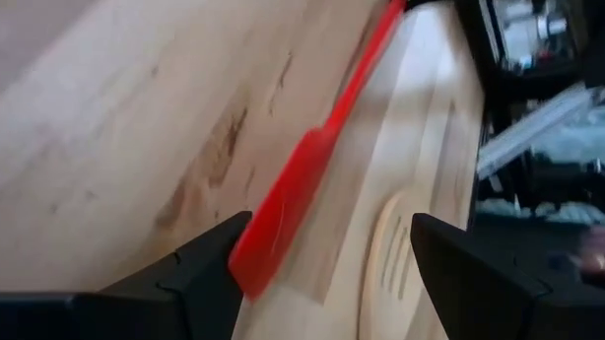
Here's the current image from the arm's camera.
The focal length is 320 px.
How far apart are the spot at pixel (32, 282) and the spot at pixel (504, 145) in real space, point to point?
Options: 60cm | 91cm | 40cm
40cm
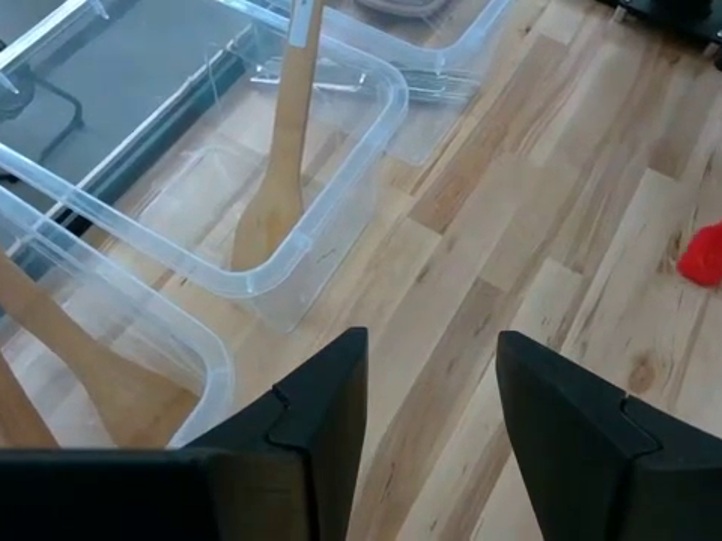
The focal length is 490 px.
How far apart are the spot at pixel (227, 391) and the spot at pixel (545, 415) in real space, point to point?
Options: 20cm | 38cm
20cm
